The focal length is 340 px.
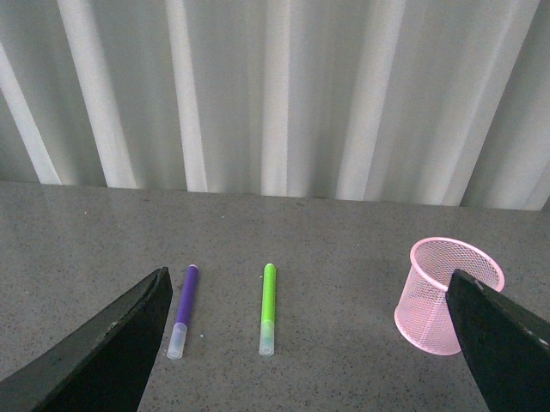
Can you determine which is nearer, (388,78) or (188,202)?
(388,78)

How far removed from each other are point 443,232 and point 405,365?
0.967ft

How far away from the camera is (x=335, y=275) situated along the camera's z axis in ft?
1.570

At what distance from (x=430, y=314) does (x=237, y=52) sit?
0.472 meters

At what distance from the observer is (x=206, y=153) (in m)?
0.615

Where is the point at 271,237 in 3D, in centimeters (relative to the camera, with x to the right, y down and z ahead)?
(-0.4, 4.2, 55.0)

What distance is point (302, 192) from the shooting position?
0.670 m

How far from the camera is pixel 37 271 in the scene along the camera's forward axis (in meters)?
0.463

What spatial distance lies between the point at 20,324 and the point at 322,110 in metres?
0.530

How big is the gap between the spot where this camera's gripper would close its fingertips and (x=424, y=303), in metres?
0.302

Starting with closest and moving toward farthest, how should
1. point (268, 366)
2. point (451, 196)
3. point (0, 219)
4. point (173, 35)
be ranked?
1. point (268, 366)
2. point (173, 35)
3. point (0, 219)
4. point (451, 196)

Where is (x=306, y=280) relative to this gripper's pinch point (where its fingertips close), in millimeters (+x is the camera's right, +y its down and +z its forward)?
(34, 74, 368)

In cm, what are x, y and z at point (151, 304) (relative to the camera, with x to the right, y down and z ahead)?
(-3.1, 2.3, 8.6)

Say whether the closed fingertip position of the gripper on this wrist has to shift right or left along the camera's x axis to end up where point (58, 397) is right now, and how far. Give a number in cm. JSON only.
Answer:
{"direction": "left", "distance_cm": 4.5}

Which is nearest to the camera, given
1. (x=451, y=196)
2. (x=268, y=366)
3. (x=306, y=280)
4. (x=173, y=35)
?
(x=268, y=366)

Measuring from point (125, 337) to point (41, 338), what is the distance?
1.287ft

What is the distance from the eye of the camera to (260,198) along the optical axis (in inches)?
25.80

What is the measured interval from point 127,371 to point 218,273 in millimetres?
403

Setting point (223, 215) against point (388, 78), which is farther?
point (223, 215)

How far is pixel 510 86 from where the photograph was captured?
56.1 cm

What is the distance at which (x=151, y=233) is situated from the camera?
547 millimetres

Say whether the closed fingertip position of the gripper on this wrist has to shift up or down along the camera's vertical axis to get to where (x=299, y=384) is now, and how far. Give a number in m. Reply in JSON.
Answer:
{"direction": "down", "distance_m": 0.153}

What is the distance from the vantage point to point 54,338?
1.233 ft

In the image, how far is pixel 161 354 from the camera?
0.363 meters

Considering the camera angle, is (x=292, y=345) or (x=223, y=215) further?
(x=223, y=215)

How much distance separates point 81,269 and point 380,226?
1.535ft

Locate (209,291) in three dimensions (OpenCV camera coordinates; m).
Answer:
(-0.085, 0.105, 0.445)
